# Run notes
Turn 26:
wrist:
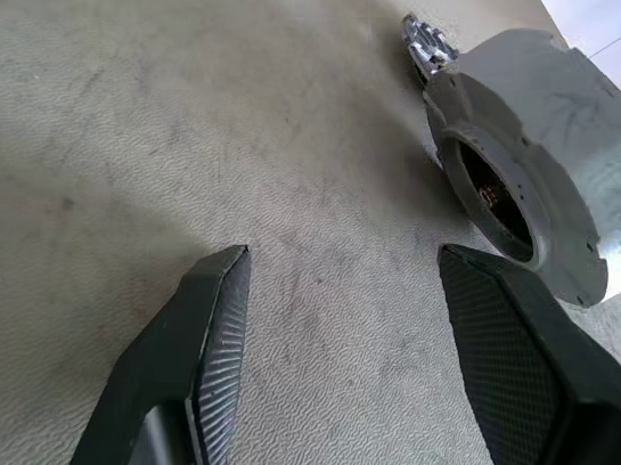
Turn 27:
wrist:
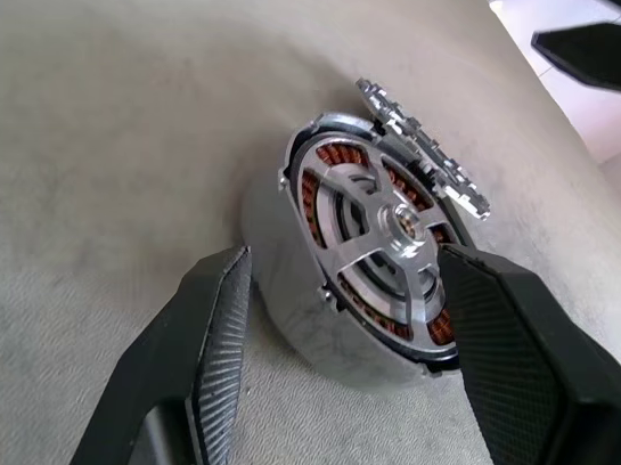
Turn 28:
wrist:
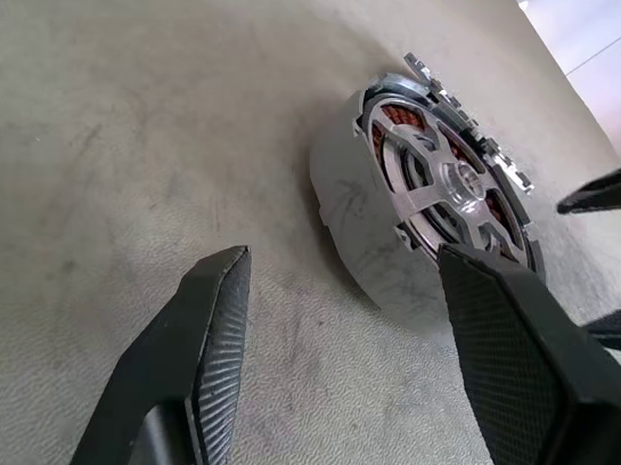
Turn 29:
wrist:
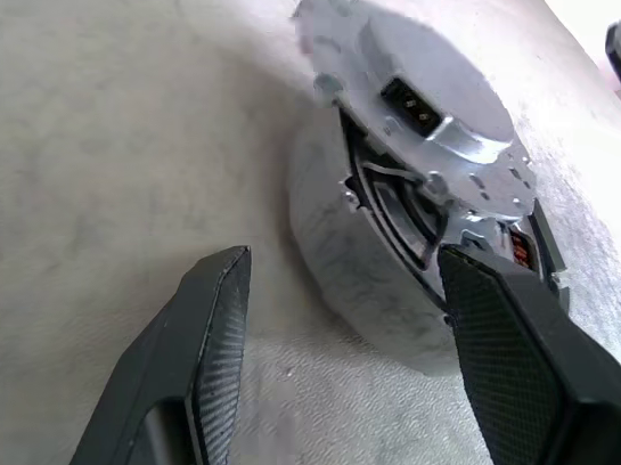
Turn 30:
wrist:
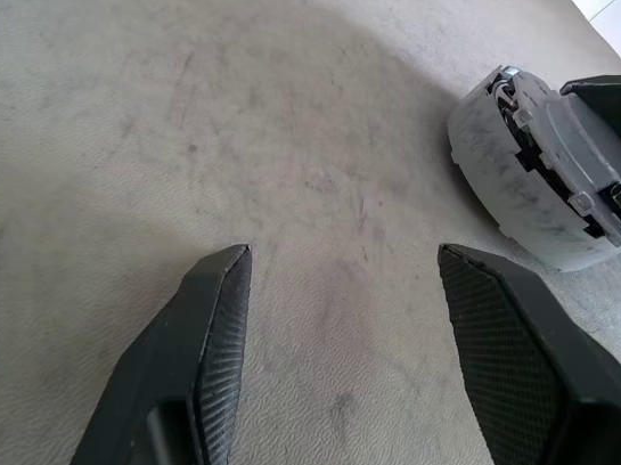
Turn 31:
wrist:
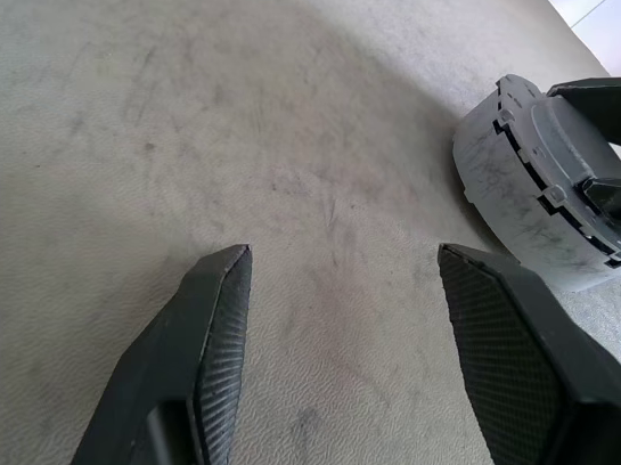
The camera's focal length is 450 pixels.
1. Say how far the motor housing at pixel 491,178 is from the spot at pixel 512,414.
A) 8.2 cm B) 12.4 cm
A) 8.2 cm
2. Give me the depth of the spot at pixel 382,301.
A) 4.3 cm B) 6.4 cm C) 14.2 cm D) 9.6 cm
D) 9.6 cm
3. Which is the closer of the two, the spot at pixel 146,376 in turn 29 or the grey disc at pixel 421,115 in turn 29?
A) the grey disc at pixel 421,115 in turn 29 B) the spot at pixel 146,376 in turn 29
B) the spot at pixel 146,376 in turn 29
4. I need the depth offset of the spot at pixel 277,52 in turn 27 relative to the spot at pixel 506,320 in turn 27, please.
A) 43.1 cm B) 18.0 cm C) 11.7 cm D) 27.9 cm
C) 11.7 cm
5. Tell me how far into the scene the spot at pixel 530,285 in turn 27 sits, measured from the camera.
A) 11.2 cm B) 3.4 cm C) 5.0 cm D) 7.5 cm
D) 7.5 cm
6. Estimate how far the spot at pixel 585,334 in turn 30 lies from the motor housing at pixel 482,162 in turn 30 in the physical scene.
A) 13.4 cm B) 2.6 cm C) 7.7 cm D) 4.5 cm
C) 7.7 cm
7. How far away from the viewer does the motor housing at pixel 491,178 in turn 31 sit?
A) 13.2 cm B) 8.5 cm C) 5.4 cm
A) 13.2 cm
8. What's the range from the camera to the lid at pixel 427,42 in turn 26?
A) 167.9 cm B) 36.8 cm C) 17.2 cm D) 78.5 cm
C) 17.2 cm
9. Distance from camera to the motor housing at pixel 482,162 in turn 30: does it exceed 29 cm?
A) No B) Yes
A) No
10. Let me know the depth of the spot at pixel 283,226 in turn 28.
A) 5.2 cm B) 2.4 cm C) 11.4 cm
C) 11.4 cm
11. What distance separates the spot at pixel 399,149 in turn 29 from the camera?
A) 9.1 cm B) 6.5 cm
A) 9.1 cm
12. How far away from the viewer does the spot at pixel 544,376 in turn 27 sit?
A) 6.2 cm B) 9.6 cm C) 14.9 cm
A) 6.2 cm
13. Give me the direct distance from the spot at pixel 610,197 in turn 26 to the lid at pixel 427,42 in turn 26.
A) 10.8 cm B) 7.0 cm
A) 10.8 cm
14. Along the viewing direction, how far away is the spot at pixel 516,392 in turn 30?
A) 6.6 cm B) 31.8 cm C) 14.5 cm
A) 6.6 cm
